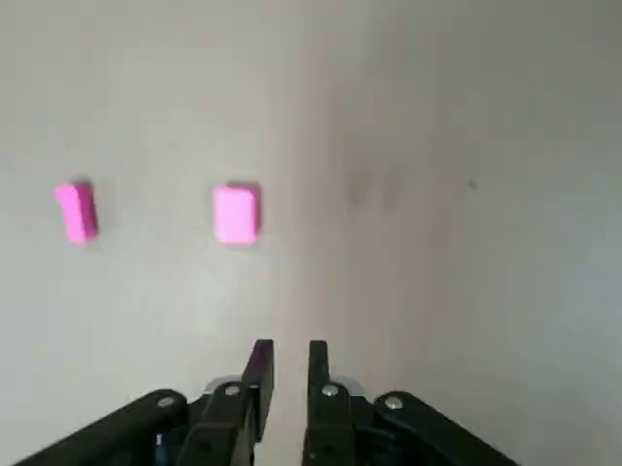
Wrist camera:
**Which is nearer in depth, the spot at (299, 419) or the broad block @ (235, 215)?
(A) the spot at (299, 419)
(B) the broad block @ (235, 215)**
(B)

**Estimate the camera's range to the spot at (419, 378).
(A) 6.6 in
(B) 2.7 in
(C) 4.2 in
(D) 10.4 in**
(D)

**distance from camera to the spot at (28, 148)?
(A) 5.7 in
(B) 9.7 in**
(B)

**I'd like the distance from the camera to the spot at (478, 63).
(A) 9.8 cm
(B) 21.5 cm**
(B)

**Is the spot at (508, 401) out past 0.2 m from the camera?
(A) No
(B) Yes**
(B)

